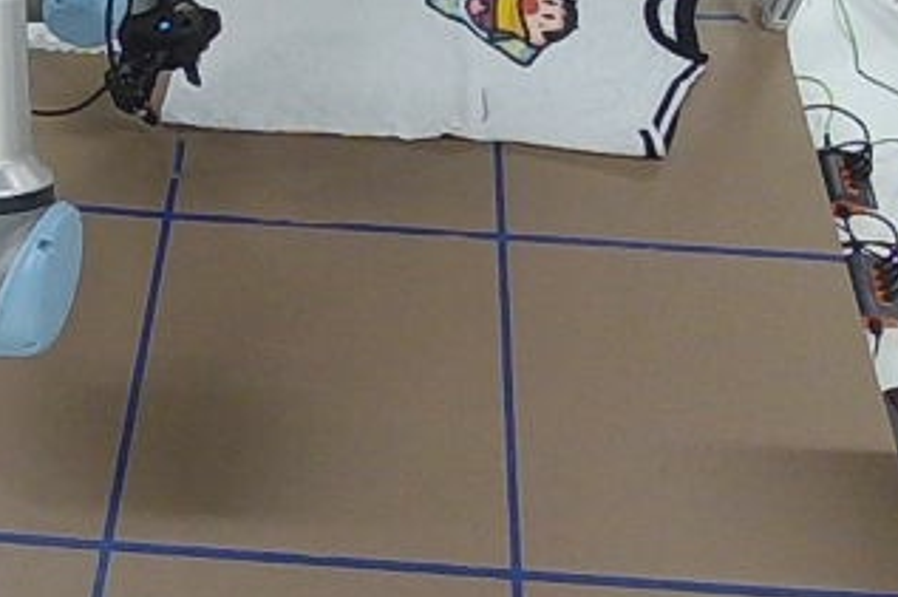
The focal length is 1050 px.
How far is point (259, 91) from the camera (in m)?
1.369
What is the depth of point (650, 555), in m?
1.016
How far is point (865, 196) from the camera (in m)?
1.378
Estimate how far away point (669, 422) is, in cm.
110.0
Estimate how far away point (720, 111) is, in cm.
135.4
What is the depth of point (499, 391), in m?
1.117
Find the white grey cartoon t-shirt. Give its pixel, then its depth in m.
(327, 1), 1.466 m
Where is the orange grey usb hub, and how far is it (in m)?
(848, 176), 1.380 m
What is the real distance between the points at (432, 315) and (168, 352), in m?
0.297
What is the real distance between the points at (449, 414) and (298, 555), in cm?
21.8
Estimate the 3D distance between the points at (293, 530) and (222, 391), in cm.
17.1
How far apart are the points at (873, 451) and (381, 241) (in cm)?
56.6
